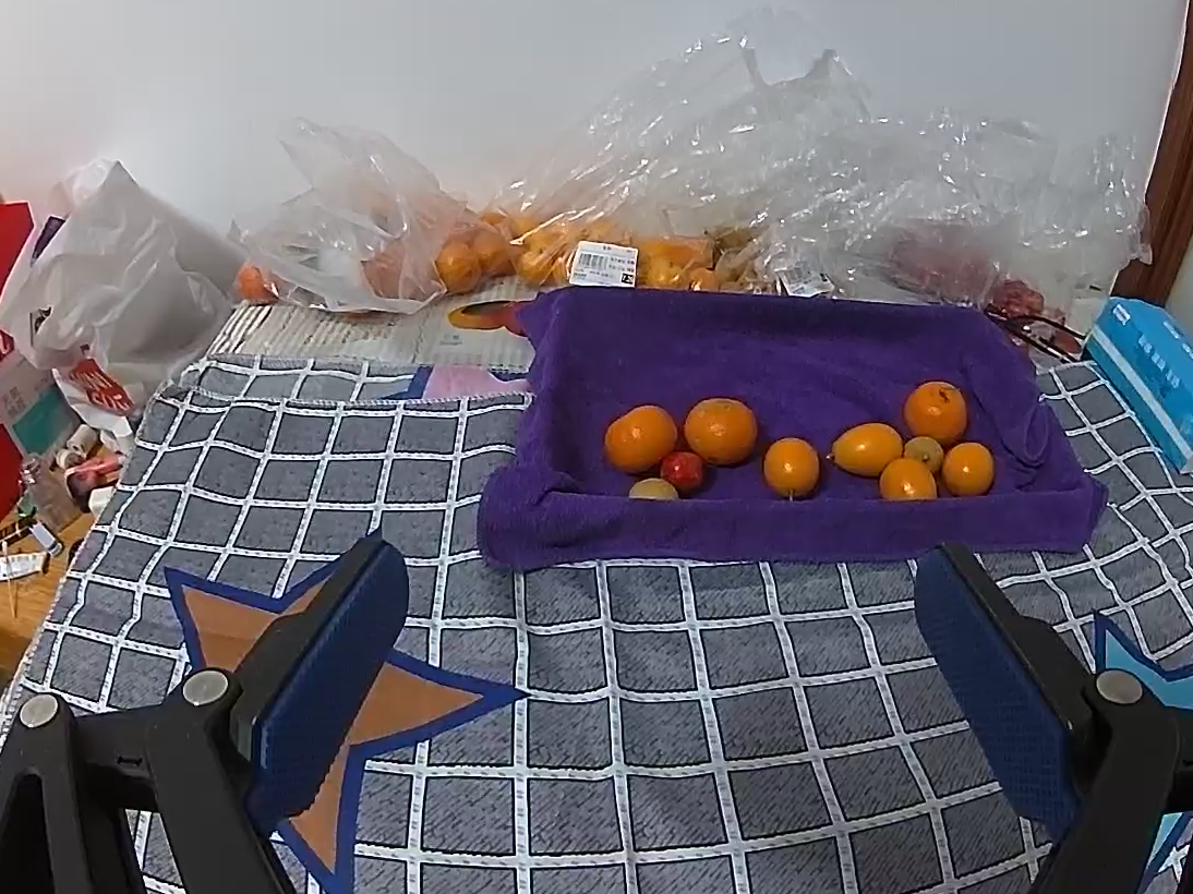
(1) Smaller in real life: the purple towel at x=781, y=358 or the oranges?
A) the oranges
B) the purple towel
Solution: A) the oranges
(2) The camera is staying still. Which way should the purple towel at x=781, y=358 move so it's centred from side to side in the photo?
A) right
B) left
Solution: B) left
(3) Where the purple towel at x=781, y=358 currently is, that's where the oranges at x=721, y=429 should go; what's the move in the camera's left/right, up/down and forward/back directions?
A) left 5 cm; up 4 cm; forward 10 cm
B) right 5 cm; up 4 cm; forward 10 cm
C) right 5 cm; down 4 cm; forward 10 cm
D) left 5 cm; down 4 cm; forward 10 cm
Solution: B) right 5 cm; up 4 cm; forward 10 cm
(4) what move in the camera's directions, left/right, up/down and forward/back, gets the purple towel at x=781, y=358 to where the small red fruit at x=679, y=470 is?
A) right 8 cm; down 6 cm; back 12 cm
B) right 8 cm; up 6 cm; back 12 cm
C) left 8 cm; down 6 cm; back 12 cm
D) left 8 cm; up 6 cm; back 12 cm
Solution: C) left 8 cm; down 6 cm; back 12 cm
